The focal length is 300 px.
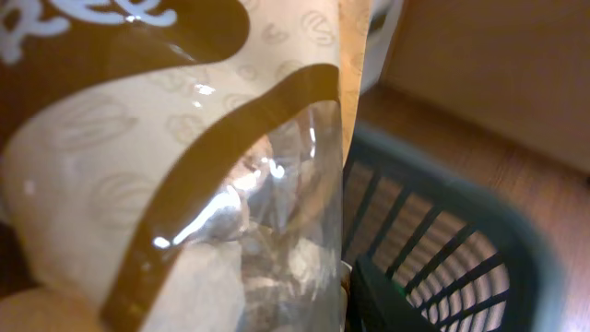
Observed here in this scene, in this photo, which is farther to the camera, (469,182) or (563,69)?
(563,69)

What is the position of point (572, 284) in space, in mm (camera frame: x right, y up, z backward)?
(484, -206, -520)

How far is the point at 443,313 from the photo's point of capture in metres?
0.337

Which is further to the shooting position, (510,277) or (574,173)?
(574,173)

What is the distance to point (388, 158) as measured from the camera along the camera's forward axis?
32.1cm

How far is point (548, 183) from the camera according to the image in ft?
2.219

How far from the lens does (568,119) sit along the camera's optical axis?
0.688 meters

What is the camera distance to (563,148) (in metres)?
0.723

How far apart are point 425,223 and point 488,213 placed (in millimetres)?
66

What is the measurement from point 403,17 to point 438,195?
0.686 metres

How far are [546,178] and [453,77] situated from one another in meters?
0.334

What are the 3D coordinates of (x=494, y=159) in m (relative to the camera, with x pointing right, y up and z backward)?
(0.483, 0.019, -0.721)

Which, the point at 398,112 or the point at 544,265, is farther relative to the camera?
the point at 398,112

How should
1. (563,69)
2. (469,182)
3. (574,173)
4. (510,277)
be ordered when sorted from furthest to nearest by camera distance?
(574,173) → (563,69) → (469,182) → (510,277)

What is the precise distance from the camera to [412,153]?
1.020 ft

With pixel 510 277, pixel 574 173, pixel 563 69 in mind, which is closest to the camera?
pixel 510 277

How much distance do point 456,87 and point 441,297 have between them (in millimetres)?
657

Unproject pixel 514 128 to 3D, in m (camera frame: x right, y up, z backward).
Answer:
(0.570, 0.099, -0.771)

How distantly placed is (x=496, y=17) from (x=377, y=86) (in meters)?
0.324

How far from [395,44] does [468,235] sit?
71.9 cm

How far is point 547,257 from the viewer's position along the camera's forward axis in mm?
239

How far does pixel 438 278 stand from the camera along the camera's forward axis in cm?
34.8

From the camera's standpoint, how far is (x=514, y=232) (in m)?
0.260
